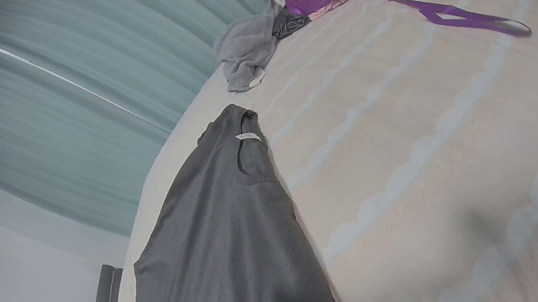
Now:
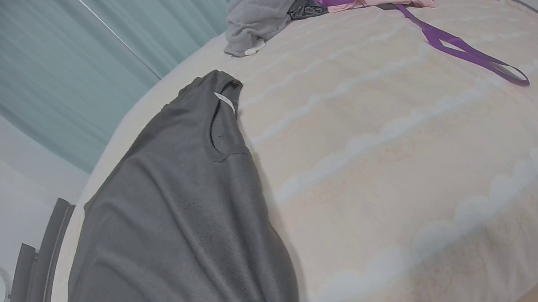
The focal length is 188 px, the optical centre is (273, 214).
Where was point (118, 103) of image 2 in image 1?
[137, 165]
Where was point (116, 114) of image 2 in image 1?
[138, 175]
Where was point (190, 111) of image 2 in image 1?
[215, 155]
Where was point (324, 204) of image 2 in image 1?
[411, 224]
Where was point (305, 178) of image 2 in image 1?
[380, 201]
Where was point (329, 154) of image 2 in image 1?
[395, 168]
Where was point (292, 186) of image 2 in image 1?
[369, 212]
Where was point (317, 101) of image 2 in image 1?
[354, 114]
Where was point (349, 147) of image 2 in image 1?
[413, 156]
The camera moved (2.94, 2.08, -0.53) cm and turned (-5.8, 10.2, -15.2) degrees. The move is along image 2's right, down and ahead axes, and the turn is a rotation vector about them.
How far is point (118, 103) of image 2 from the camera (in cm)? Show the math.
Match in image 1: (137, 165)
Lens distortion: too large to triangulate
Estimated depth: about 127.9 cm
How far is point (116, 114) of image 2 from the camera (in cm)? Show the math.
Match in image 1: (138, 175)
Lens distortion: too large to triangulate
Estimated depth: about 136.3 cm
